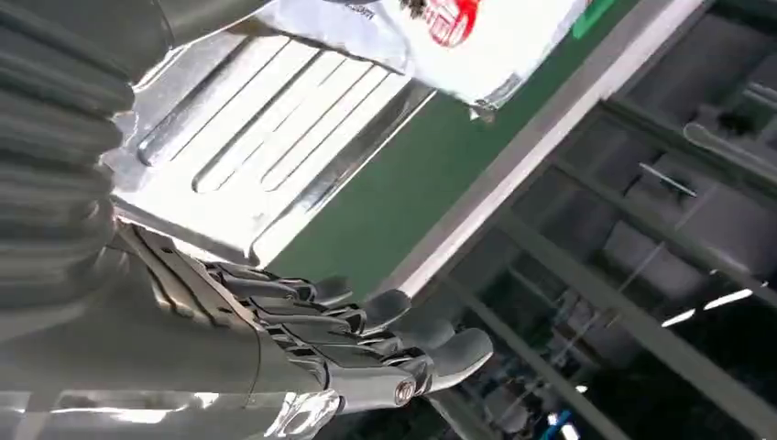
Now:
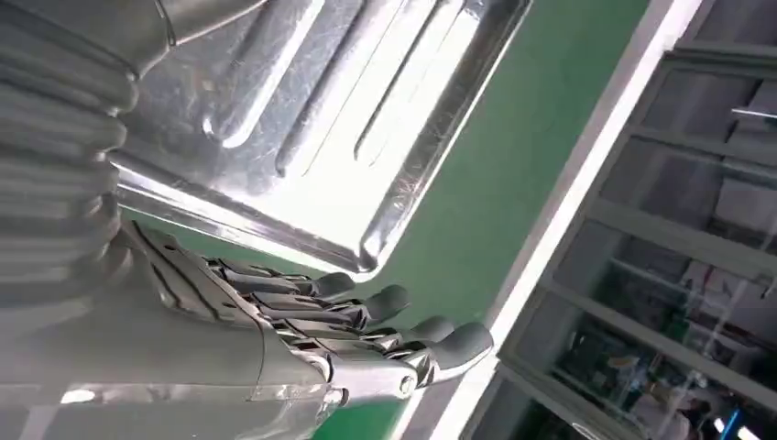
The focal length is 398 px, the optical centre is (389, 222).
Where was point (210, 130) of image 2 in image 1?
[143, 153]
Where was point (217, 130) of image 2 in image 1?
[149, 154]
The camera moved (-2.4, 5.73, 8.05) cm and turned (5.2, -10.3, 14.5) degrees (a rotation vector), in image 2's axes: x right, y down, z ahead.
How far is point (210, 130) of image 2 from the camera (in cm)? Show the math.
Match in image 1: (143, 153)
Lens distortion: small
Without the rotation = (143, 153) rotated by (-5.2, 10.3, -14.5) degrees = (229, 243)
Parallax in y = 243 − 130 = 113 px
Pixels from centre = 243 − 222 = 21 px
Depth = (focal length × move down − pixels from centre × move ahead) / parallax = (398 × 5.73 − 21 × 8.05) / 113 = (2280.54 − 169.05) / 113 = 2111.49 / 113 = 18.7 cm
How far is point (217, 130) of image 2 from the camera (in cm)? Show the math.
Match in image 1: (149, 154)
Lens distortion: small
Without the rotation = (149, 154) rotated by (-5.2, 10.3, -14.5) degrees = (234, 243)
Parallax in y = 243 − 130 = 113 px
Pixels from centre = 243 − 222 = 21 px
Depth = (focal length × move down − pixels from centre × move ahead) / parallax = (398 × 5.73 − 21 × 8.05) / 113 = (2280.54 − 169.05) / 113 = 2111.49 / 113 = 18.7 cm
